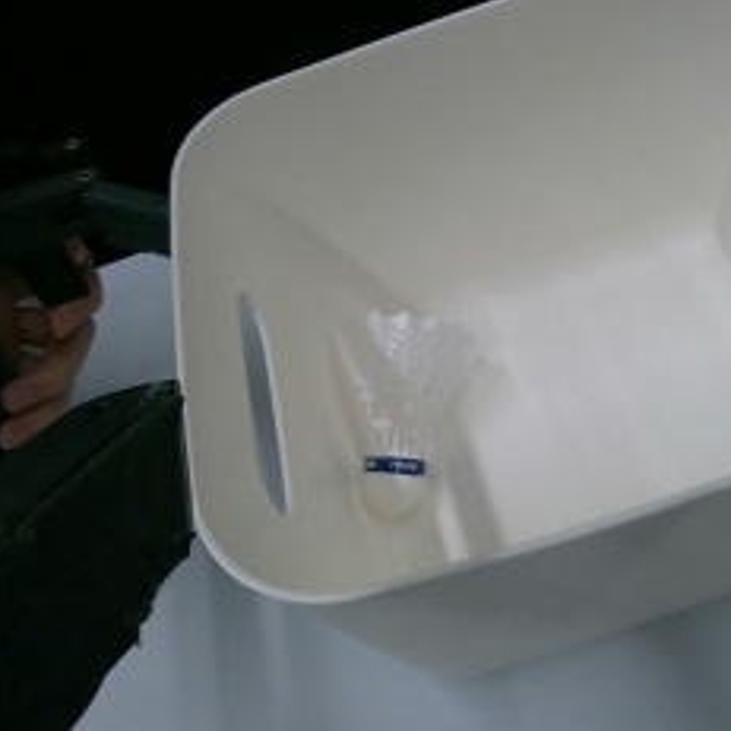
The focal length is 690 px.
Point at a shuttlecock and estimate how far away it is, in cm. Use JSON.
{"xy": [406, 349], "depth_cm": 30.7}
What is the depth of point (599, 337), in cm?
33.2
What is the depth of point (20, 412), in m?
0.275
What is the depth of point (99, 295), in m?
0.286
